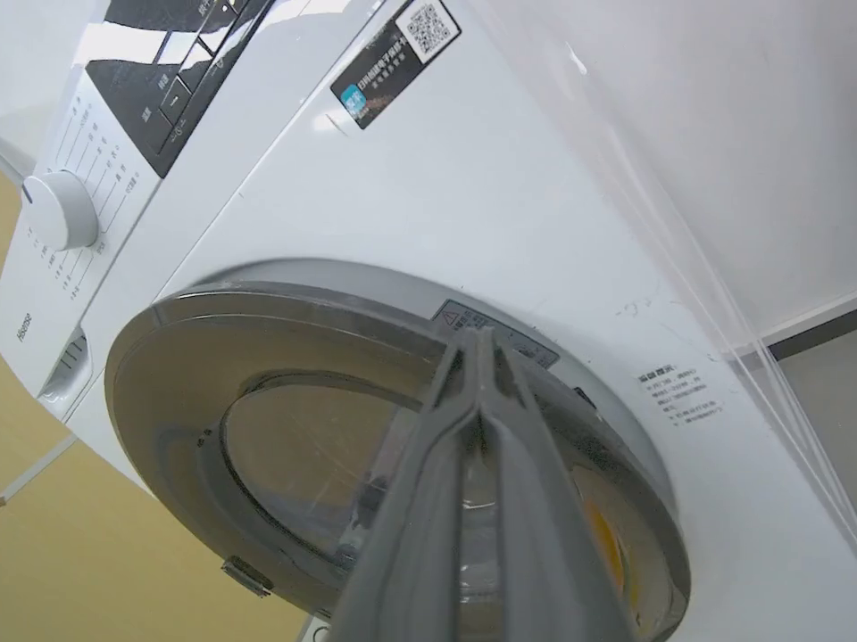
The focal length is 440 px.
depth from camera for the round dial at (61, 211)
302 millimeters.
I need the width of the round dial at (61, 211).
51 millimeters.
